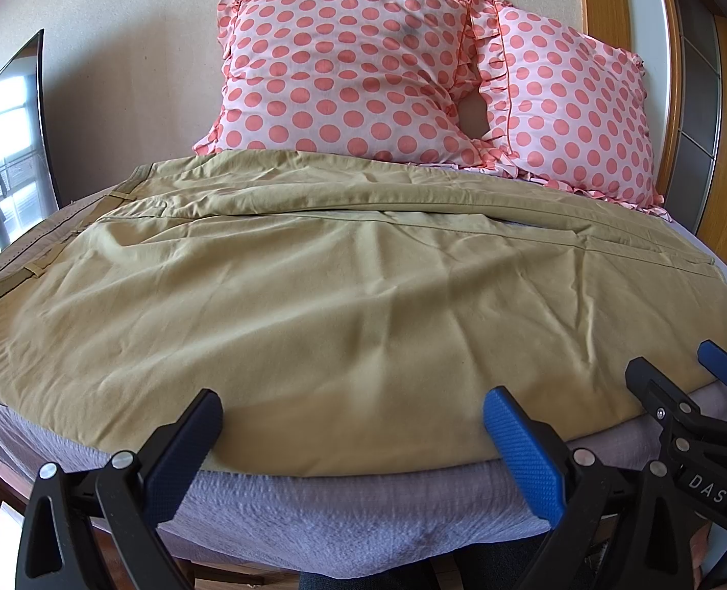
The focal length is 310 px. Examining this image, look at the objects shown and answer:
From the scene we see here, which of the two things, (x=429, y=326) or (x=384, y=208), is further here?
(x=384, y=208)

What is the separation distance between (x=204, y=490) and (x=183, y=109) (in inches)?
29.22

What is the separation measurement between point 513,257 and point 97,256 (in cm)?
34.5

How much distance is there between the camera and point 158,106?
20.09 inches

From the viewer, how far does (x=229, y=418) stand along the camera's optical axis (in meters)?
0.11

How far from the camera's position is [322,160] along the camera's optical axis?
16.06 inches

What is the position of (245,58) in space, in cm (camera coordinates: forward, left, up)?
(39.6, 19.7, 40.8)

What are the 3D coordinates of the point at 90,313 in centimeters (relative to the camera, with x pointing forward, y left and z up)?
(14.5, 17.6, -1.0)

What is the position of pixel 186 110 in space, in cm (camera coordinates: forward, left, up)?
(52.8, 38.9, 41.6)

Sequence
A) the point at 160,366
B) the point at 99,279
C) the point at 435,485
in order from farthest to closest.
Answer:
the point at 99,279 → the point at 160,366 → the point at 435,485

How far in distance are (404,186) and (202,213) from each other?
182 millimetres

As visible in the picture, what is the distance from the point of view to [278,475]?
91 mm

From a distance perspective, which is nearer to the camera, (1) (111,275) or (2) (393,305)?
(2) (393,305)

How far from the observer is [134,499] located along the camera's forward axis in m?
0.04

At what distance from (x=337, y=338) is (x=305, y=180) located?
289 millimetres

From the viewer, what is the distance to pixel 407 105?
42.2cm

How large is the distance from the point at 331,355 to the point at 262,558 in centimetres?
10.2

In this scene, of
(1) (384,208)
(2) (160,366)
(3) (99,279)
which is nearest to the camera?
(2) (160,366)

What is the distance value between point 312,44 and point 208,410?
539mm

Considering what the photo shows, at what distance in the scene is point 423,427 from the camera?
108 millimetres

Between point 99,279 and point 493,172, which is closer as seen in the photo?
point 99,279

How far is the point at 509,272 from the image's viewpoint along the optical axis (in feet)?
0.64

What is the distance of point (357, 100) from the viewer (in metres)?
0.41
